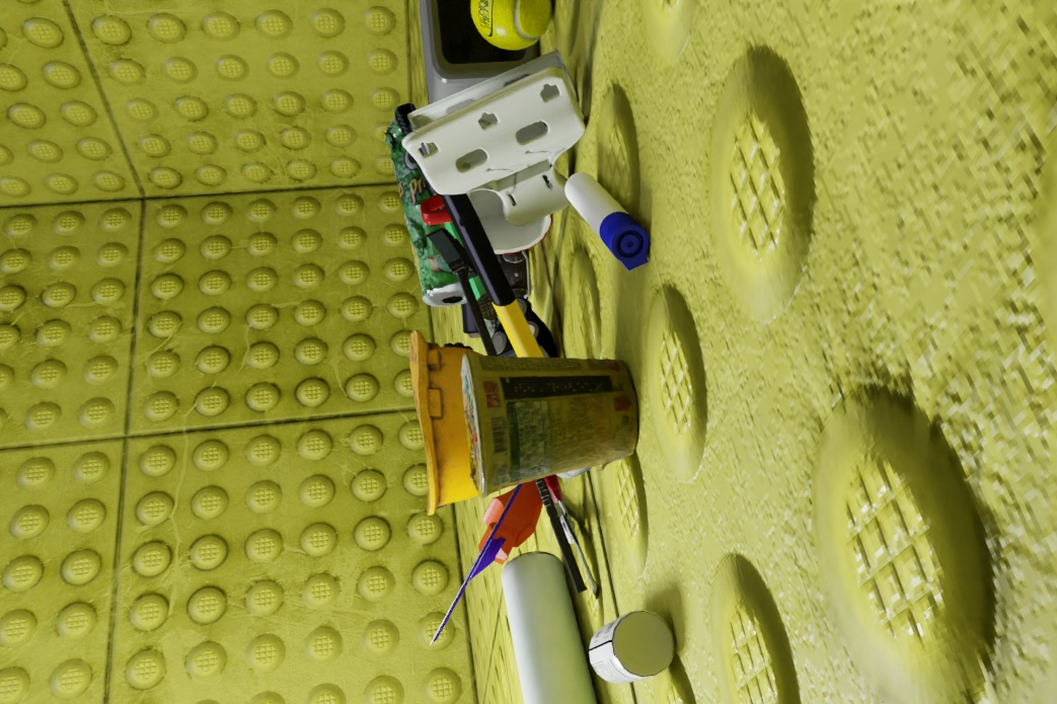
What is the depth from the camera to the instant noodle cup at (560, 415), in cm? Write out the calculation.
Opposite edges: (466, 423), (638, 423)
Actual size across the line of sight ≈ 11.7 cm
Size in the image = 638 - 466 = 172 px
Focal length ≈ 930 px
Depth = focal length * actual size / size in the image = 930 * 11.7 / 172 = 63.3 cm
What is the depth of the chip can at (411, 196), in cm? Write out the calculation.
Opposite edges: (399, 107), (446, 306)
Actual size across the line of sight ≈ 23.5 cm
Size in the image = sqrt((446 - 399)^2 + (306 - 107)^2) = 204 px
Depth = focal length * actual size / size in the image = 930 * 23.5 / 204 = 107.1 cm
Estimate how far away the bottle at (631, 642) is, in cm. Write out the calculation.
Opposite edges: (589, 647), (675, 647)
Actual size across the line of sight ≈ 5.7 cm
Size in the image = 675 - 589 = 86 px
Depth = focal length * actual size / size in the image = 930 * 5.7 / 86 = 61.6 cm
